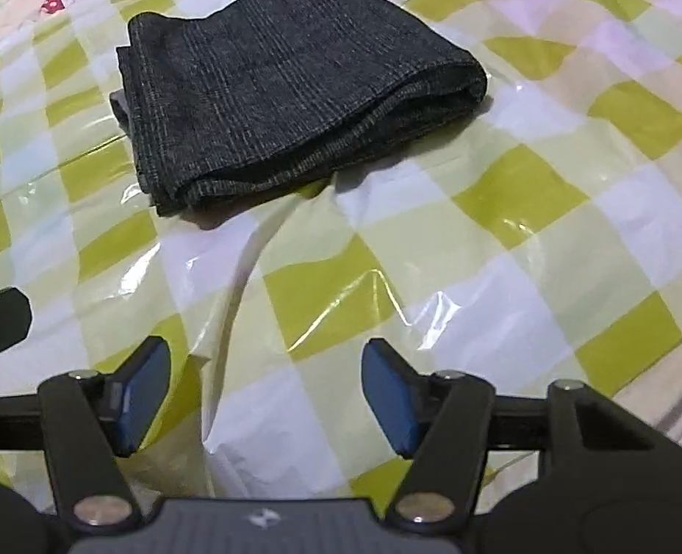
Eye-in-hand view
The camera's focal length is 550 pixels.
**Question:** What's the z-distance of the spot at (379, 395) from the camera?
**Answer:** 125 mm

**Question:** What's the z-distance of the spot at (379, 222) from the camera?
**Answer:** 277 mm

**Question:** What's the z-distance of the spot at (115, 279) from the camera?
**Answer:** 274 mm

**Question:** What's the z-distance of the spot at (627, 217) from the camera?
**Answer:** 242 mm

